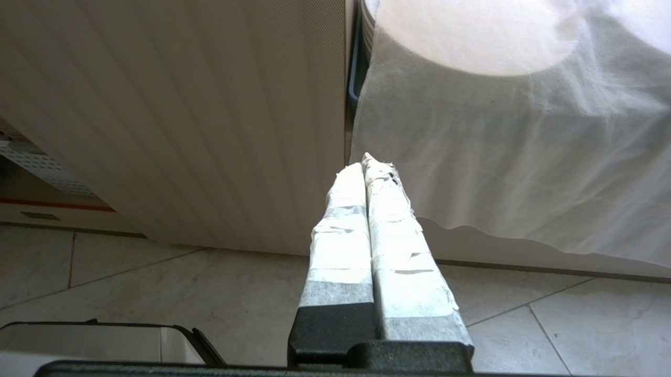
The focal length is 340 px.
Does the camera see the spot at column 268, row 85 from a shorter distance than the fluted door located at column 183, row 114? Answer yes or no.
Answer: Yes.
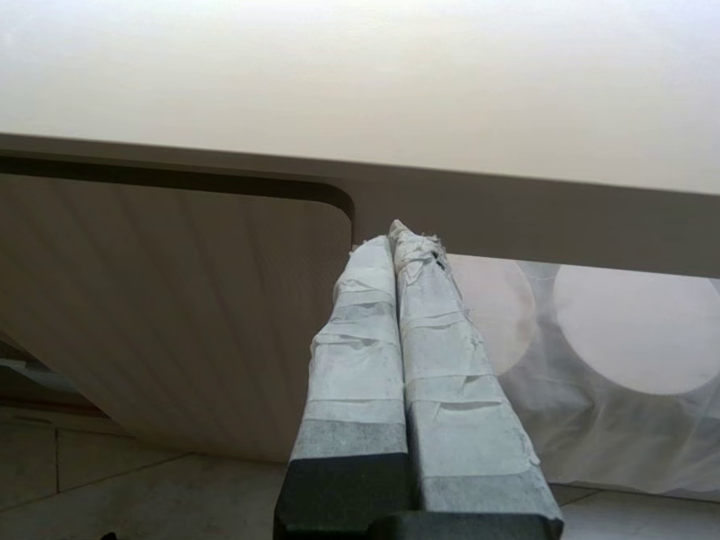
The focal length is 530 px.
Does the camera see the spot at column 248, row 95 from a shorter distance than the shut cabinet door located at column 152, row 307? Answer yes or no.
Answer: Yes.
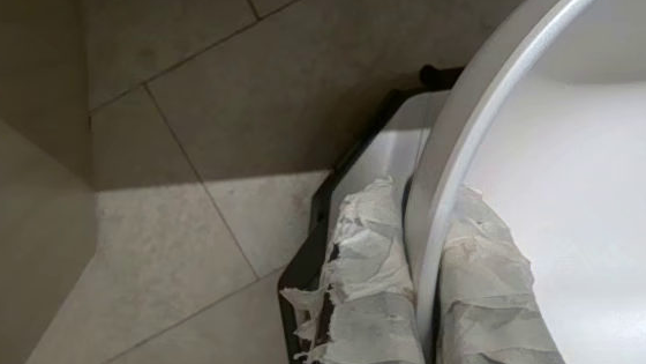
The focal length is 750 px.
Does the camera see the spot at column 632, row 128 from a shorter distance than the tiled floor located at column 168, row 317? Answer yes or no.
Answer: Yes.
